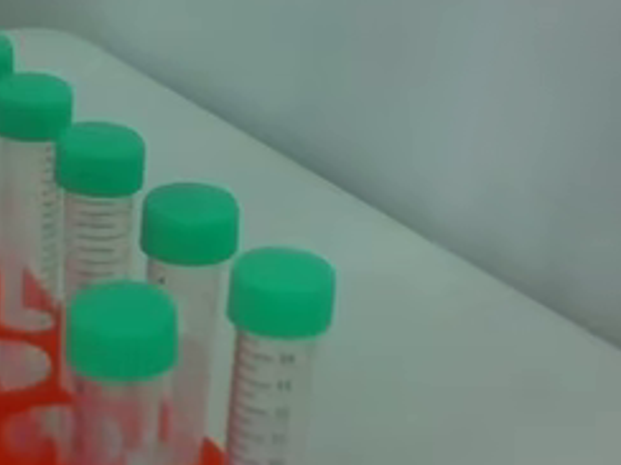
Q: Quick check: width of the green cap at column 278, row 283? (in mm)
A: Maybe 21 millimeters.
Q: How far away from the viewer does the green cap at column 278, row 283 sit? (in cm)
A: About 30.8 centimeters.
